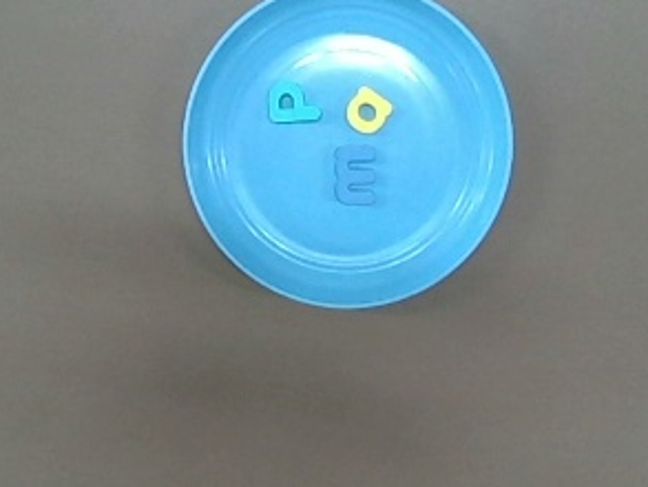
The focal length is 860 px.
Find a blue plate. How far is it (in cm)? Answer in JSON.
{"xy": [346, 129], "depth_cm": 53.2}
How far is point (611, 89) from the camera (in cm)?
52.7
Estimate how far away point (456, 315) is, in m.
0.560
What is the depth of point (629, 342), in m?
0.561
